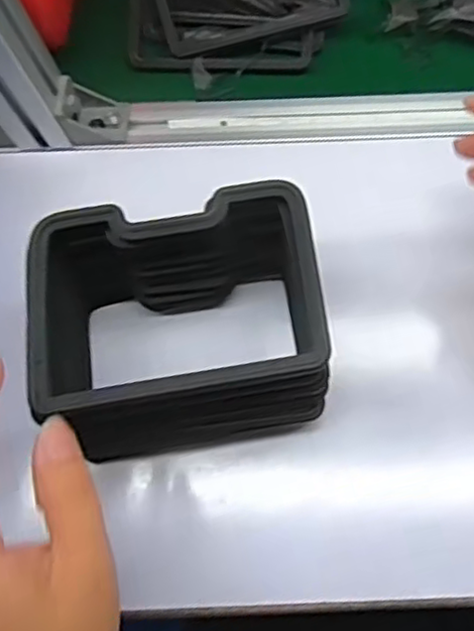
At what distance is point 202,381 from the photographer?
0.33 meters

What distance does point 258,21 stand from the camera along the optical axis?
1.628ft

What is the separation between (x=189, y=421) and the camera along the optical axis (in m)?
0.36

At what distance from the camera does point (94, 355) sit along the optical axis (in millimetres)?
438

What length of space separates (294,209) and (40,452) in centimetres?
16.6

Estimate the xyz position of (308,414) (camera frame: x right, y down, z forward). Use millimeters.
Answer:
(42, 54, 375)

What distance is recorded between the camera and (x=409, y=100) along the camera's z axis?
0.45 meters

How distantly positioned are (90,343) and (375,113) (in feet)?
0.85

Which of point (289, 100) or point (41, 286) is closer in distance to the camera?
point (41, 286)

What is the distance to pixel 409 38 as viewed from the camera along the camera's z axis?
1.590ft

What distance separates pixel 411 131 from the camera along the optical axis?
45.4cm

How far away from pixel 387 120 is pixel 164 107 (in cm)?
17.2

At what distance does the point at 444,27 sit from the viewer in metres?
0.47

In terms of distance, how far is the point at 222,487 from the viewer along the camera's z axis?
0.51m

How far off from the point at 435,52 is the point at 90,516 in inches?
16.06

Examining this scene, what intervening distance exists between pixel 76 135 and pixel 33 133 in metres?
0.03

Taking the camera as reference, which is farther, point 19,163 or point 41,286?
point 19,163

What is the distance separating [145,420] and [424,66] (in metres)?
0.34

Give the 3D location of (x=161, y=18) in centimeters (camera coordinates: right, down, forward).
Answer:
(-5.9, -23.5, 49.0)

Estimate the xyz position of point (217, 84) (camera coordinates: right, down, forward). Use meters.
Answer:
(-0.015, -0.181, 0.487)
